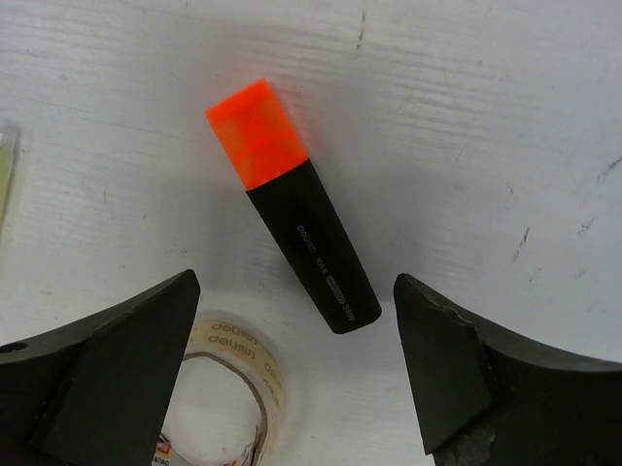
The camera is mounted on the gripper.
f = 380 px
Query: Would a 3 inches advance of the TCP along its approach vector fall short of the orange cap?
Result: no
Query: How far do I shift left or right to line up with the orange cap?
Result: 0.6 inches left
